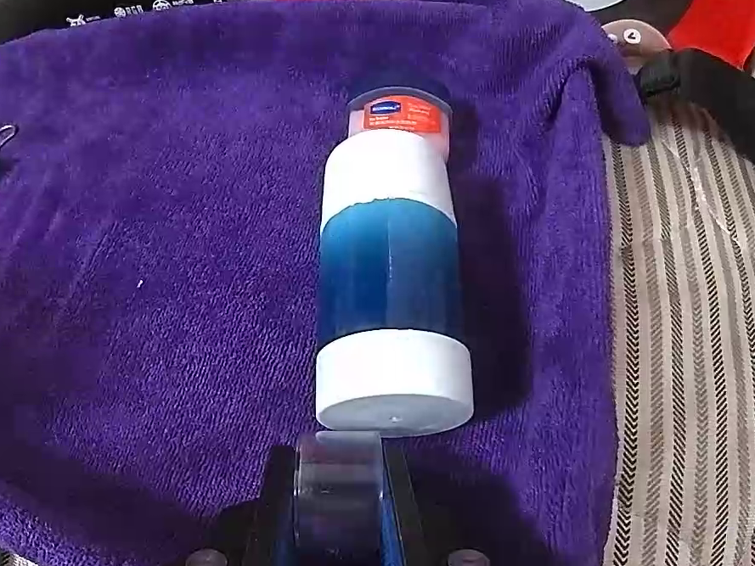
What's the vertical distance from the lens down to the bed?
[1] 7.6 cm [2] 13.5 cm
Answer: [2] 13.5 cm
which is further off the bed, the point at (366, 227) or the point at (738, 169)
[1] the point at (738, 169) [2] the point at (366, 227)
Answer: [2] the point at (366, 227)
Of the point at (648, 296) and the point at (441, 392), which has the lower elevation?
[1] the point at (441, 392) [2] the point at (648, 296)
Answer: [2] the point at (648, 296)
